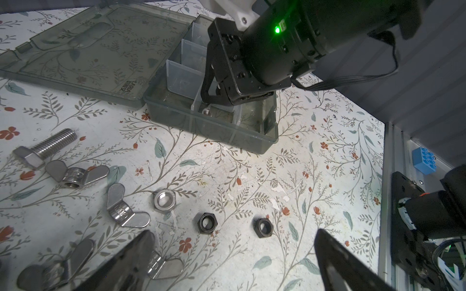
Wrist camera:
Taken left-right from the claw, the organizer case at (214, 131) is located 1.0 inches to the left.
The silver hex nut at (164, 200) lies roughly 5.1 inches from the fingertips.
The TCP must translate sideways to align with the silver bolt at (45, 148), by 8.0 inches to the left.
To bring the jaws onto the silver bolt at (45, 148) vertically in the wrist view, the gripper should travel 0.2 inches up.
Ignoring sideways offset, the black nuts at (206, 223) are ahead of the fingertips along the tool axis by 3.1 inches.
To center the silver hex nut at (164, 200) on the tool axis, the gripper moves 3.1 inches to the left and 2.1 inches down.
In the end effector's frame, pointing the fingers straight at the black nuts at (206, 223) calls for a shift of 1.2 inches to the left and 3.2 inches down.
